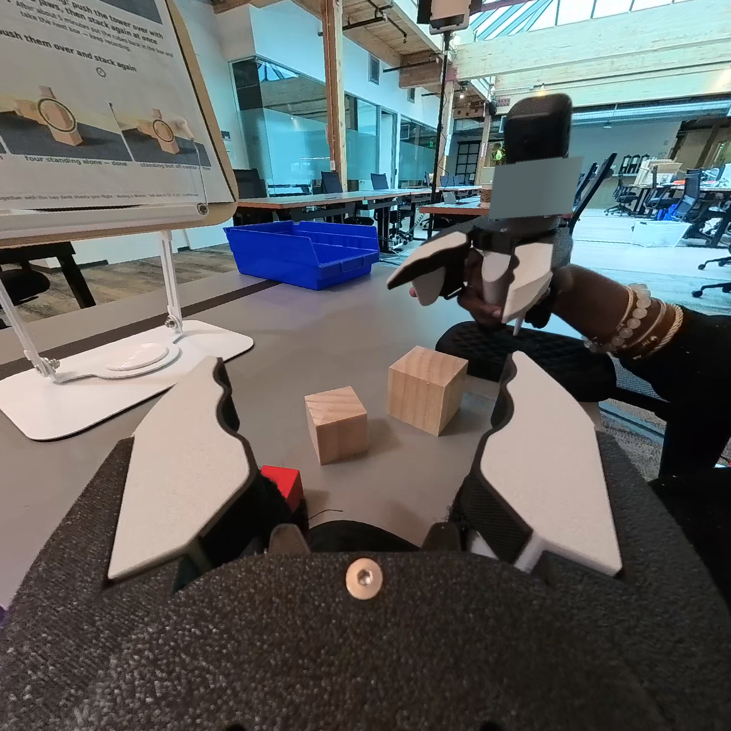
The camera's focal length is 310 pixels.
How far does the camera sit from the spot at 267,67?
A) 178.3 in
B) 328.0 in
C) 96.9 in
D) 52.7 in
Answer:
A
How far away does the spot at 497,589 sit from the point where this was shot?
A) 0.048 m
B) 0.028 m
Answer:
A
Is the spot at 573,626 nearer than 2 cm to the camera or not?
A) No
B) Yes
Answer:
A
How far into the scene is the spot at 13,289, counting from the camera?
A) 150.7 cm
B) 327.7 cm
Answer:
A
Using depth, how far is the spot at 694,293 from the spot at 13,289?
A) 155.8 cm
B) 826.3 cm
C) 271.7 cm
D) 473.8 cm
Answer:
D
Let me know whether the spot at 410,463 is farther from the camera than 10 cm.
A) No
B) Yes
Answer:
B
